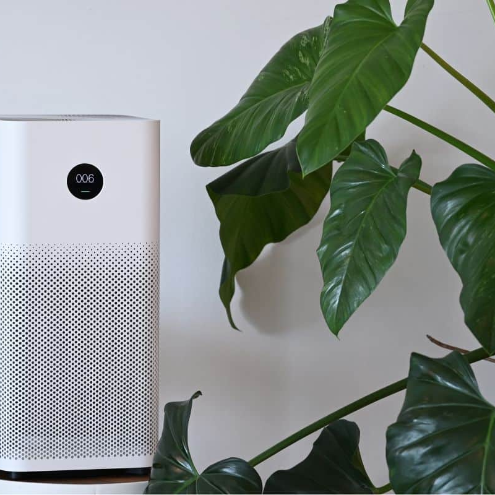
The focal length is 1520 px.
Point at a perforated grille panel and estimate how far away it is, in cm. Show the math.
Pixel: (80, 350)
Opposite edges: (75, 457), (81, 245)
Size in pixels = sqrt((81 - 75)^2 + (457 - 245)^2) = 212 px
Actual size ≈ 31.7 cm
Distance = focal length * actual size / size in pixels = 1520 * 31.7 / 212 = 227.3 cm
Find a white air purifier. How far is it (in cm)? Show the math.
Pixel: (67, 292)
Opposite edges: (67, 115), (67, 469)
Size in pixels = 469 - 115 = 354 px
Actual size ≈ 52.9 cm
Distance = focal length * actual size / size in pixels = 1520 * 52.9 / 354 = 227.1 cm
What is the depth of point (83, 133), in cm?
222.8
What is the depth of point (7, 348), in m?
2.253
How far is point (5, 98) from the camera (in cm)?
279.4
